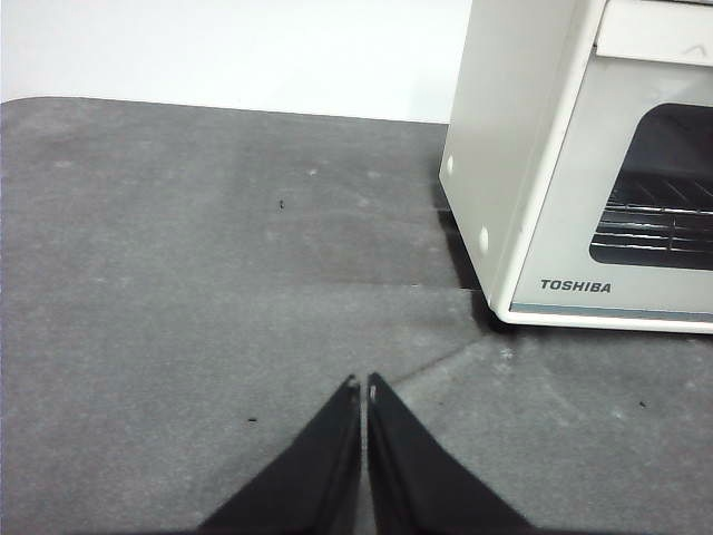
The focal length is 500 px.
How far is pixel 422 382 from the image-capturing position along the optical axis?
0.286m

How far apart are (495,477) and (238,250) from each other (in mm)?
243

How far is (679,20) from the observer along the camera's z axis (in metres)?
0.208

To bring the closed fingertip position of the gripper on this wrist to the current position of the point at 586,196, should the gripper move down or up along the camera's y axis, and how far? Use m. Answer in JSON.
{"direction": "up", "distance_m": 0.065}

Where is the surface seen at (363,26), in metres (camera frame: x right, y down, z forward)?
(-0.001, -0.299, 0.628)

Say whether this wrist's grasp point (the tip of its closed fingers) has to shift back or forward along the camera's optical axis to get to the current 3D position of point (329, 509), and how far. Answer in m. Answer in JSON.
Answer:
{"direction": "back", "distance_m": 0.048}

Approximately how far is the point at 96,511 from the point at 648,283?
0.979 ft

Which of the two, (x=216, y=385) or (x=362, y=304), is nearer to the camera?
(x=216, y=385)

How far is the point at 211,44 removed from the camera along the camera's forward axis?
62.9 centimetres

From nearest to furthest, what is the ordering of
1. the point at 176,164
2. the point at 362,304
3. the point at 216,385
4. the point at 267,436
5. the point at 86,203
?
the point at 267,436 → the point at 216,385 → the point at 362,304 → the point at 86,203 → the point at 176,164

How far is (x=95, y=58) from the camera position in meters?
0.630

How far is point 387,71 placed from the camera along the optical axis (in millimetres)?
662

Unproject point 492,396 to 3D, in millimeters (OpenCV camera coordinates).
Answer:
(72, 72, 284)

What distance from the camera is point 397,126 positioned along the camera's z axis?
68.3cm

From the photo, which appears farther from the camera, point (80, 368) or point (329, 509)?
point (80, 368)

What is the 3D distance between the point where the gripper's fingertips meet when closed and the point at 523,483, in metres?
0.155

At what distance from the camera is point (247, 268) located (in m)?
0.367

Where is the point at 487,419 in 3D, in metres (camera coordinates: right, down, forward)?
(0.065, 0.081, 0.269)

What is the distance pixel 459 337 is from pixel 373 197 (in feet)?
0.675

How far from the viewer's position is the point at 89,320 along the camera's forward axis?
307mm

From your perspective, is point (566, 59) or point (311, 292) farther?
point (311, 292)

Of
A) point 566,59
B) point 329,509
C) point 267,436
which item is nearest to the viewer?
point 329,509

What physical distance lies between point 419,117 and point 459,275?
0.381 meters

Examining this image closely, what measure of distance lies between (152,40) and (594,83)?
22.56 inches

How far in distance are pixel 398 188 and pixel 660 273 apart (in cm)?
27.4

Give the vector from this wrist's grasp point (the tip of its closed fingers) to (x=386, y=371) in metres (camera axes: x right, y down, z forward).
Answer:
(0.011, 0.030, 0.169)

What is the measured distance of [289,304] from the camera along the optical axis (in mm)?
336
